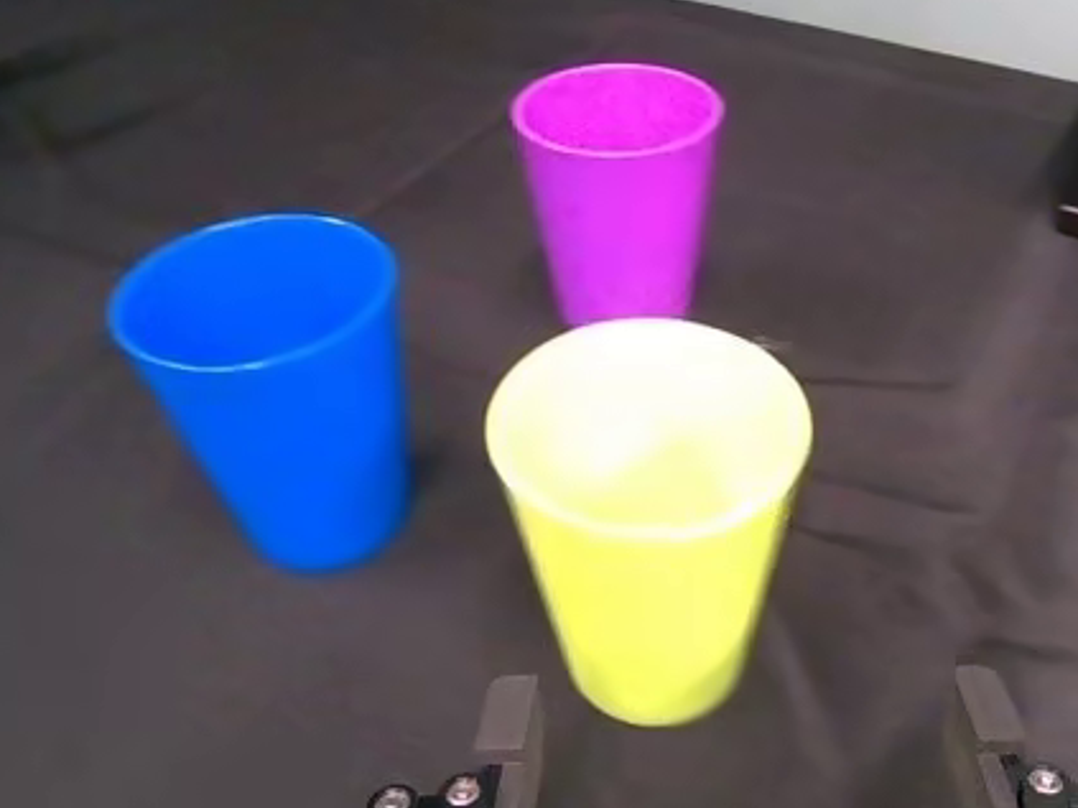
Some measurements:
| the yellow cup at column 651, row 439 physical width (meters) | 0.06 |
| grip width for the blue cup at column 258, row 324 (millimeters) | 58 |
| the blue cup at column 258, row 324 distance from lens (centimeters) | 27 |
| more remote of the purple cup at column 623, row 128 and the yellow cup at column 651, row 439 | purple cup |
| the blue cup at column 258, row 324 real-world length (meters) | 0.09 |
